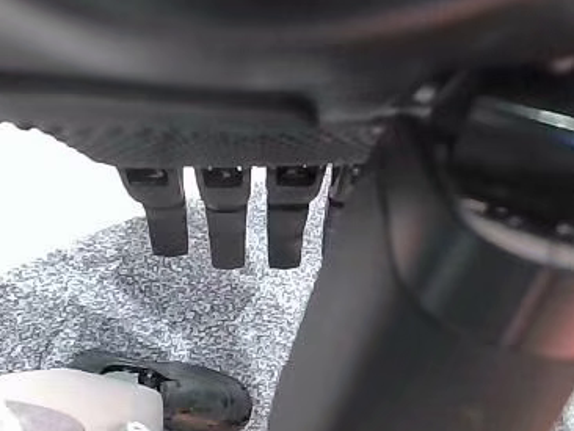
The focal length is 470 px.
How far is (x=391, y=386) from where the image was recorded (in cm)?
6.2

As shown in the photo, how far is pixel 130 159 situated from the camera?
91 mm

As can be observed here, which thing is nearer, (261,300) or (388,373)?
(388,373)

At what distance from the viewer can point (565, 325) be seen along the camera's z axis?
0.056m

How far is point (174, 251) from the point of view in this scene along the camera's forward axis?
0.172 metres

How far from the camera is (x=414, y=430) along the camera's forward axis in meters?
0.064

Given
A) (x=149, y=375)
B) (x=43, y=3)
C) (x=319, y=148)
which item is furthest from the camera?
(x=149, y=375)

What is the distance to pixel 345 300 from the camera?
0.066m

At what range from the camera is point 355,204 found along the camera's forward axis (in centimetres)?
6.8

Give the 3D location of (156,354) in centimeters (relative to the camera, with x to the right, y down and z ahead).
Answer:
(-13.4, 14.3, 46.6)

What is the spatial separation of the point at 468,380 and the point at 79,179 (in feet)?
1.630

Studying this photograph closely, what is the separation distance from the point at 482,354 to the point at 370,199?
2.3 centimetres

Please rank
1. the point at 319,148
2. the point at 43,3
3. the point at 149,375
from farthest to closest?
the point at 149,375 → the point at 319,148 → the point at 43,3

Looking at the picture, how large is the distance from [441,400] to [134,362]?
424mm

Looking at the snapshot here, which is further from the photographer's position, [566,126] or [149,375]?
[149,375]

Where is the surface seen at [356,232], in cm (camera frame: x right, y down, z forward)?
(0.9, 0.2, 6.6)

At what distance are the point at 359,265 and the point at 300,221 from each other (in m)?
0.120

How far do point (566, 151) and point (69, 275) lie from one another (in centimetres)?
48.4

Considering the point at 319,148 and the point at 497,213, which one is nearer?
the point at 497,213

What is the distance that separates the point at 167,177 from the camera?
0.136 m

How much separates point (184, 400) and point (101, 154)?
39.0 centimetres

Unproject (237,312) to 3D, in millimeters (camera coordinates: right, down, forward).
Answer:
(-52, 104, 499)

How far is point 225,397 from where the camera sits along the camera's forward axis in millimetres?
450
